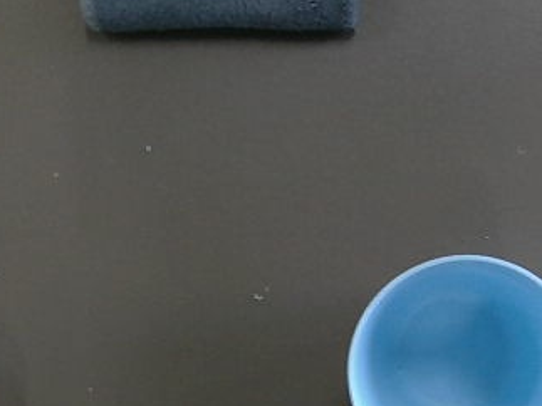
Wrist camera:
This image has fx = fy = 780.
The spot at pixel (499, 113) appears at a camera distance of 0.333 m.
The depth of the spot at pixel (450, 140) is 0.335 m.
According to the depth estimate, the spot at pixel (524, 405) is 0.285 m from the camera.
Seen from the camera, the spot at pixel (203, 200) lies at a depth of 0.351 m.
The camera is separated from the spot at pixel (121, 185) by 0.358 m.
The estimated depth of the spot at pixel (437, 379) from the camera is 0.323 m.
